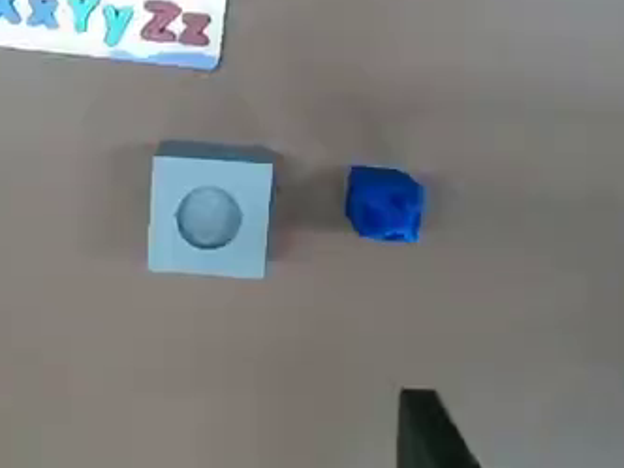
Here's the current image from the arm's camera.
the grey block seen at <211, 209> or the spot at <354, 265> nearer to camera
grey block seen at <211, 209>

